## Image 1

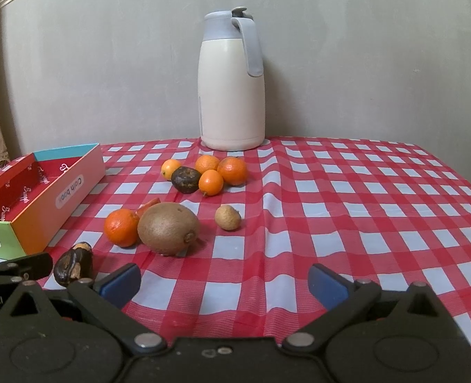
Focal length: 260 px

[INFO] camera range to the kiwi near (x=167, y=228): 21.9 centimeters
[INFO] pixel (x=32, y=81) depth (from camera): 52.6 centimeters
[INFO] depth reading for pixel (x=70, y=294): 7.0 centimeters
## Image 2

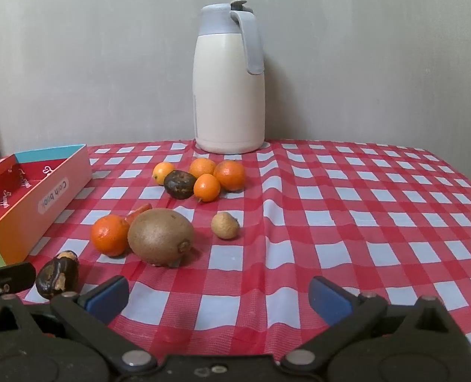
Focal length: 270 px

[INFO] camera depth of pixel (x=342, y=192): 35.2 centimeters
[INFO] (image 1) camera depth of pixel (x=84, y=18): 45.8 centimeters
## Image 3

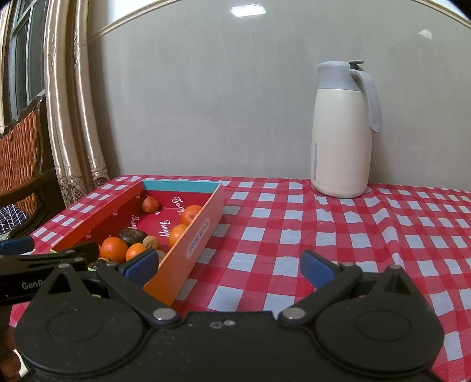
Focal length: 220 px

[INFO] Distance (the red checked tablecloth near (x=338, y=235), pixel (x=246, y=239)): 13.7 centimeters
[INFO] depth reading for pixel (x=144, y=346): 4.2 centimeters
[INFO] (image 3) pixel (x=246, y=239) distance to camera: 31.2 centimeters
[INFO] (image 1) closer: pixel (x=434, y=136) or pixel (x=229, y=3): pixel (x=229, y=3)
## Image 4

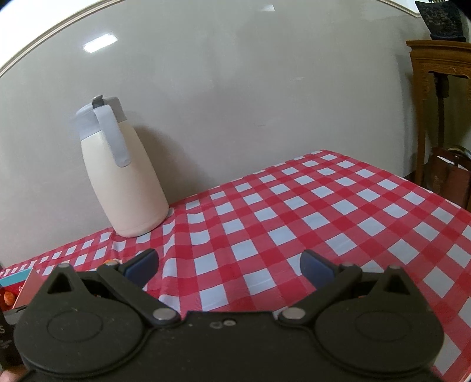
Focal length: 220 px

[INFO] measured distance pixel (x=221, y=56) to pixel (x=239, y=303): 48.4 centimeters
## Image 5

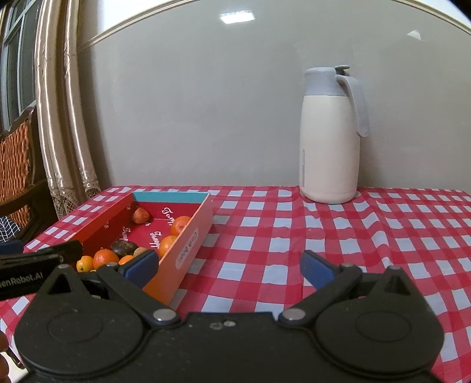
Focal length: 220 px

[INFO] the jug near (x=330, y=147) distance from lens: 35.8 centimeters
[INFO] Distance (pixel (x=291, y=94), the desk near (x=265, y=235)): 34.4 centimeters
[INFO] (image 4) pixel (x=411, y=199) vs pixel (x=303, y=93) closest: pixel (x=411, y=199)
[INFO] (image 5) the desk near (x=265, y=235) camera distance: 33.5 centimeters
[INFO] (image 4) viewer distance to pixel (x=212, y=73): 43.5 centimeters
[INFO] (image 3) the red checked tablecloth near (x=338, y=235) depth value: 29.2 centimeters
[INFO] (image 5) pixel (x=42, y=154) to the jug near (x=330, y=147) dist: 85.6 centimeters
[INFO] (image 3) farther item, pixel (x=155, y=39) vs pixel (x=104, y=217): pixel (x=155, y=39)
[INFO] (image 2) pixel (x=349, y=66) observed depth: 52.1 centimeters
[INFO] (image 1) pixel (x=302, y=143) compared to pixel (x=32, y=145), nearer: pixel (x=302, y=143)
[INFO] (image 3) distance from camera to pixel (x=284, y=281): 23.1 centimeters
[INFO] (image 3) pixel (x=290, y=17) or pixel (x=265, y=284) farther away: pixel (x=290, y=17)
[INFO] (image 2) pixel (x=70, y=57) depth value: 51.6 centimeters
